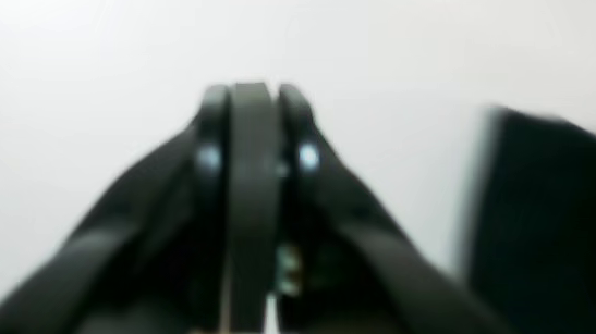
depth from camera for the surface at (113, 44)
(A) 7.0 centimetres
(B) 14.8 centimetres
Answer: (B)
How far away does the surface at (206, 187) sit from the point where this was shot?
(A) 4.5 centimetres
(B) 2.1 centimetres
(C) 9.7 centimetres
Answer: (C)
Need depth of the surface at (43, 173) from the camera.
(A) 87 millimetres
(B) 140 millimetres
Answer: (B)
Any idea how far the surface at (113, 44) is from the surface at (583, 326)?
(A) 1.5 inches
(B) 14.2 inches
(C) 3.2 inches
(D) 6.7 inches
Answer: (D)
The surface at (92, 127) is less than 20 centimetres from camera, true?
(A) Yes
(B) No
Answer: (A)
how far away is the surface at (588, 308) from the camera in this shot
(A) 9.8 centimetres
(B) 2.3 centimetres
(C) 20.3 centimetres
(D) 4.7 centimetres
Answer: (C)
